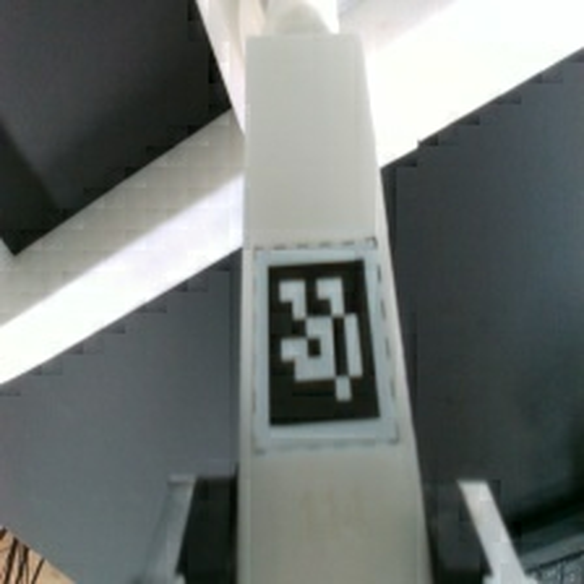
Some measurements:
Work out whether pixel (168, 118) or pixel (527, 246) is the more distant one.
[1] pixel (527, 246)
[2] pixel (168, 118)

1

the depth at pixel (181, 269)?
[1] 10.5 inches
[2] 5.0 inches
[3] 7.3 inches

3

I'm checking: pixel (561, 147) further than 20 inches from the camera?
[1] Yes
[2] No

2

How far is pixel (181, 269) located from pixel (228, 282)?
[1] 2.0 inches
[2] 8.5 inches
[3] 4.1 inches

1

In this image, which is closer: pixel (228, 282) or pixel (501, 413)?
[1] pixel (501, 413)
[2] pixel (228, 282)

2

distance from camera to pixel (444, 202)?
[1] 8.4 inches
[2] 5.3 inches

1

How far is it from pixel (501, 413) over to pixel (444, 202)?
[1] 5.4 inches
[2] 2.6 inches

1

